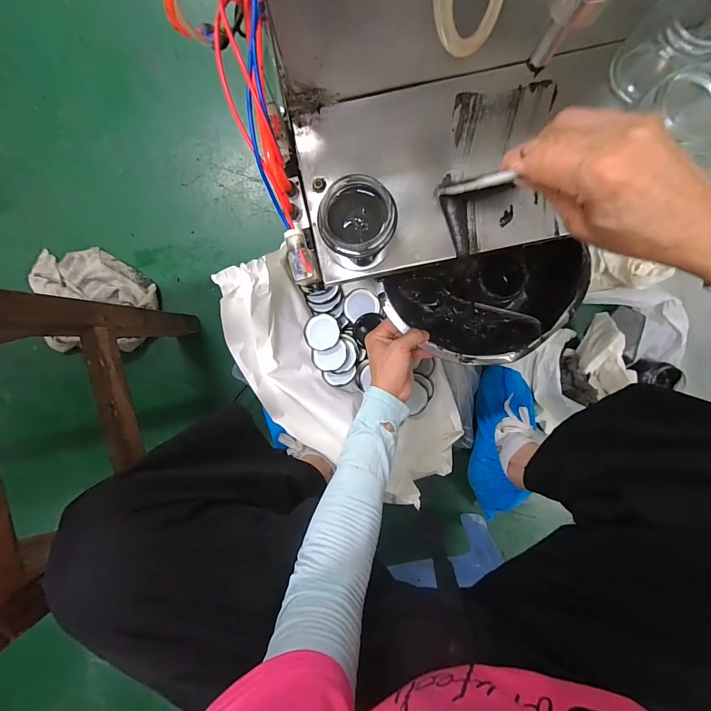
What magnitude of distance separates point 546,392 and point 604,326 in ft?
0.45

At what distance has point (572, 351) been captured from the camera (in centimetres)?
62.3

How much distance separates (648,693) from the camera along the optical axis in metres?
0.32

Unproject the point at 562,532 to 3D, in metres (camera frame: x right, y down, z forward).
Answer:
(0.246, 0.210, 0.410)

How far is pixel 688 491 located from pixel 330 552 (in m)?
0.34

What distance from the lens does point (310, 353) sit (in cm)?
61.3

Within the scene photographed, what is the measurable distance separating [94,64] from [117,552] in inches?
33.06

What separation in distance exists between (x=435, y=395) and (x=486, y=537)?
0.26 metres

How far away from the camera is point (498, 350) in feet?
1.51

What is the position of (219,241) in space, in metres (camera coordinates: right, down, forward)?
(-0.257, -0.217, 0.656)

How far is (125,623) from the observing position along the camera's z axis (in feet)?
0.77

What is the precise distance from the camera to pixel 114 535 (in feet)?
0.78

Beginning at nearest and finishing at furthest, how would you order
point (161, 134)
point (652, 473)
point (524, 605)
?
1. point (652, 473)
2. point (524, 605)
3. point (161, 134)

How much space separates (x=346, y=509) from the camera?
1.120 feet

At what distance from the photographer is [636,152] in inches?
7.16

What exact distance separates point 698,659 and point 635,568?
7.1 cm

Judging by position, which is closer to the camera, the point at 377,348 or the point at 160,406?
the point at 377,348

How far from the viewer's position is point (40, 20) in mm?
636

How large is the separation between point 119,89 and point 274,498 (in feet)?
2.54

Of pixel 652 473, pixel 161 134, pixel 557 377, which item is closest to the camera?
pixel 652 473

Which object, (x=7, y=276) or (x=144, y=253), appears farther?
(x=7, y=276)

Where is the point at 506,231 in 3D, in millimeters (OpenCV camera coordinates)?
(147, -121, 338)

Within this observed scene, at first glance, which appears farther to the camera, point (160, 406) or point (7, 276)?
point (7, 276)
